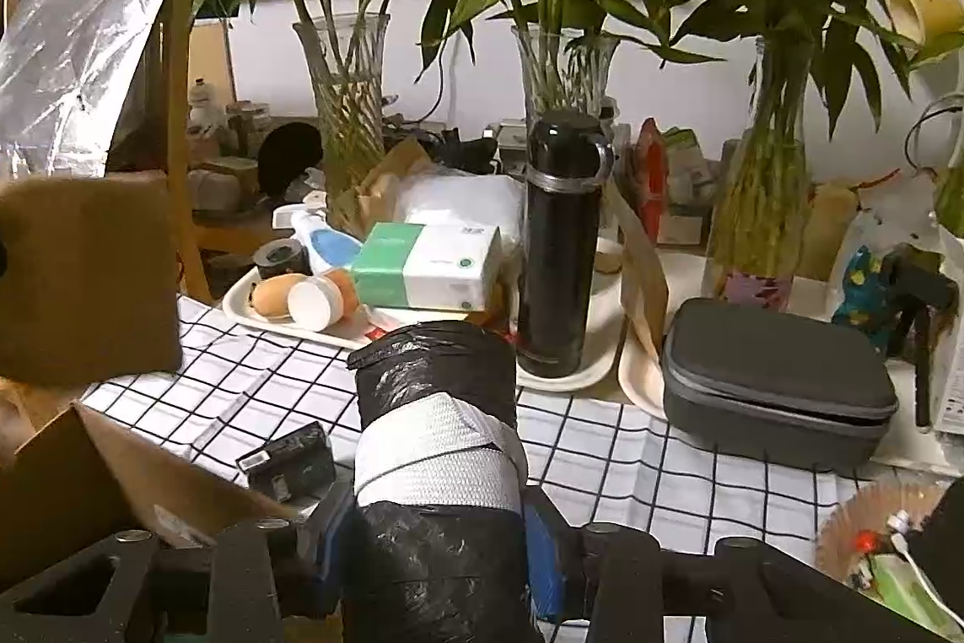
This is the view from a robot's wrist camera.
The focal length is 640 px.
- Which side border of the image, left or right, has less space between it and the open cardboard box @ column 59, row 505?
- left
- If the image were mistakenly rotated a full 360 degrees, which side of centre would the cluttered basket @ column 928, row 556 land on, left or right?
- right
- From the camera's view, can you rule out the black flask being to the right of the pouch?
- no
